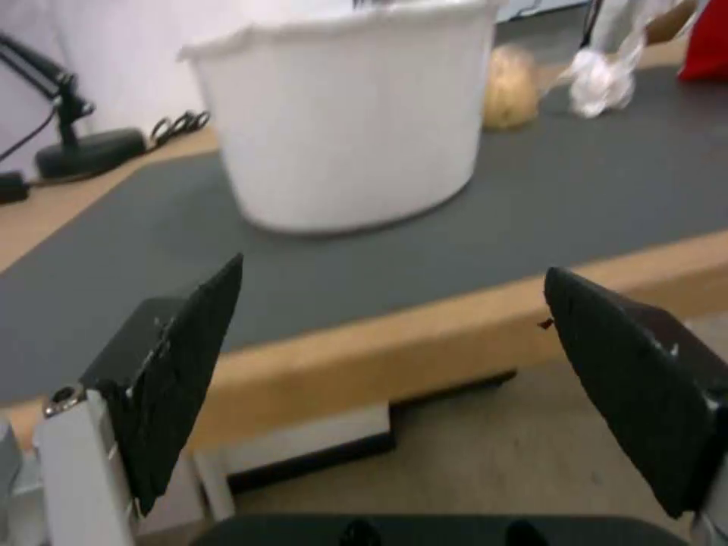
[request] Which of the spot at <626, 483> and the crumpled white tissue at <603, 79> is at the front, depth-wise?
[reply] the crumpled white tissue at <603, 79>
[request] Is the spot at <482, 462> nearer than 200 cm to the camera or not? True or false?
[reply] true
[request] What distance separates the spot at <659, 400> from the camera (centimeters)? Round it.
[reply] 8 cm
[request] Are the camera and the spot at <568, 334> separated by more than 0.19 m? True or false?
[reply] false
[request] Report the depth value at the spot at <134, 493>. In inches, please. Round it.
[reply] 3 in
